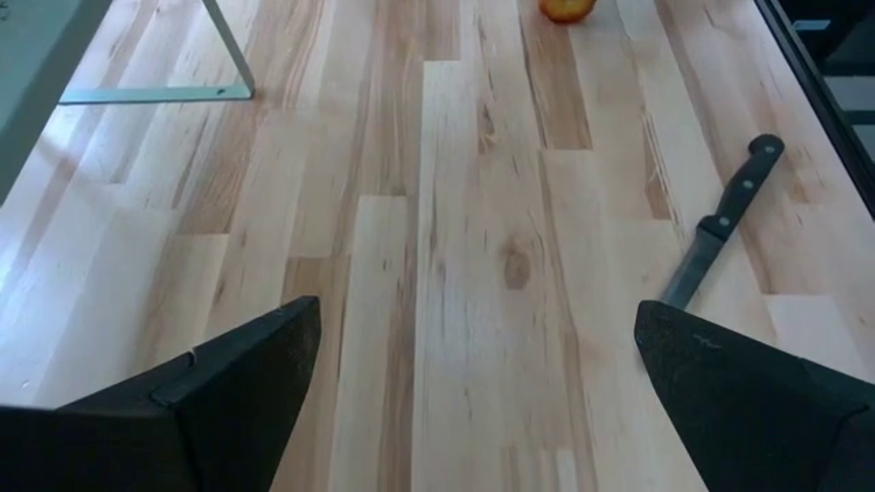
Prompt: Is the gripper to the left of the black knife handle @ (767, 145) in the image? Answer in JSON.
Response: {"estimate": true}

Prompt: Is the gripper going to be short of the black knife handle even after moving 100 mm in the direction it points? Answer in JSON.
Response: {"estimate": true}

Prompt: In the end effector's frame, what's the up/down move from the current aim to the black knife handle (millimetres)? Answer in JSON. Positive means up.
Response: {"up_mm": 18}

